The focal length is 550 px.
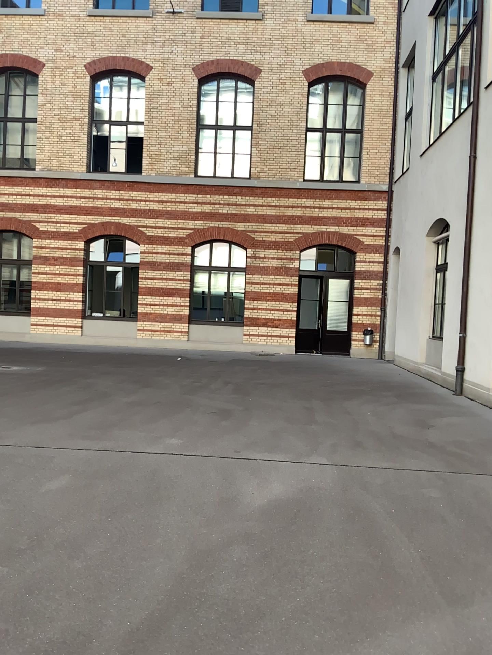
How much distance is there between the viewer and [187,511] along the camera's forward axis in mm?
3555

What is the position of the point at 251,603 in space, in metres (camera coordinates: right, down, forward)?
(0.02, 1.30, 2.55)

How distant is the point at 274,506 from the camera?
12.2ft

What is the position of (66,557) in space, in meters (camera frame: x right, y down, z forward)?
(-0.96, 1.23, 2.89)

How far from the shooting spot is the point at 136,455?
15.2 ft

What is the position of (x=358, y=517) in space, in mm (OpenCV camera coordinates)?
(738, 1266, 3611)

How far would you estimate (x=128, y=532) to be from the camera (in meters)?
3.22

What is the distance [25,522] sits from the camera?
3295 mm

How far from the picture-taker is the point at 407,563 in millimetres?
3002

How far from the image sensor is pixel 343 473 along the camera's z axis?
4.50 m

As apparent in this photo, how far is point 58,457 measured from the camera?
4469mm

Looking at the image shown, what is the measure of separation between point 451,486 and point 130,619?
2869 millimetres

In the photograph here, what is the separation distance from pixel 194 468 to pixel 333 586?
190 cm

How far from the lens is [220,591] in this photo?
264cm
